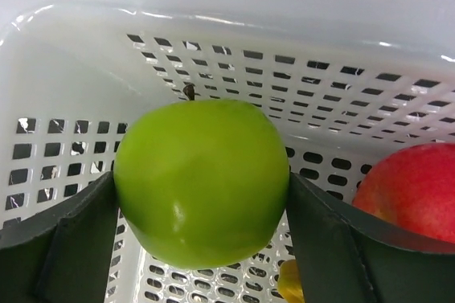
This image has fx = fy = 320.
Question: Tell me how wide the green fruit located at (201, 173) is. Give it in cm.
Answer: About 6.8 cm, judging by the image.

